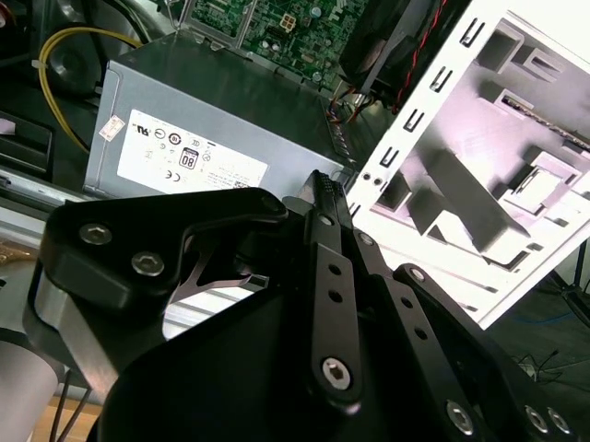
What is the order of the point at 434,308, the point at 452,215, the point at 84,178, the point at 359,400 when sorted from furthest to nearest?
the point at 452,215, the point at 84,178, the point at 434,308, the point at 359,400

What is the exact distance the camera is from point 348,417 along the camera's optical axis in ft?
0.193

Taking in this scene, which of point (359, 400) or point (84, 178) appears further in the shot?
point (84, 178)

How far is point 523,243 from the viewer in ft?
0.847

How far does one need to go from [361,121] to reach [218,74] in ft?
0.356

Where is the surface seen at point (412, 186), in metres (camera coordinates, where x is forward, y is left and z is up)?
(0.392, -0.127, 0.035)

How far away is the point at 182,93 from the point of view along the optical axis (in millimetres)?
186

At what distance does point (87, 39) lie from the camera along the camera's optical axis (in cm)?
30.6

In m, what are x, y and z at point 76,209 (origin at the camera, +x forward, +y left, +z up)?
(0.079, 0.048, 0.002)

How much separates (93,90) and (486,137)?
14.82 inches

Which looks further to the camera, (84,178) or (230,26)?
(230,26)

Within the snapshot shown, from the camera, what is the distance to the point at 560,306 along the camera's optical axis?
1.700m

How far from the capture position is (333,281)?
88 millimetres

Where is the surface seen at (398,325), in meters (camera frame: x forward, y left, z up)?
(0.084, -0.024, -0.025)

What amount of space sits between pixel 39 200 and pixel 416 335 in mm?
218

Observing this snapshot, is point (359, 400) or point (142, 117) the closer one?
point (359, 400)

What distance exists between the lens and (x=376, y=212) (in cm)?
41.6

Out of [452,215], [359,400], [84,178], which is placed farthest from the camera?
[452,215]

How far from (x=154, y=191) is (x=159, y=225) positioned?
5.55 inches

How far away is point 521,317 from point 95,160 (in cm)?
200.6

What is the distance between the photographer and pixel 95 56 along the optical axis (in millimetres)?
313

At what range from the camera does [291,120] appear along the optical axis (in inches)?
9.13
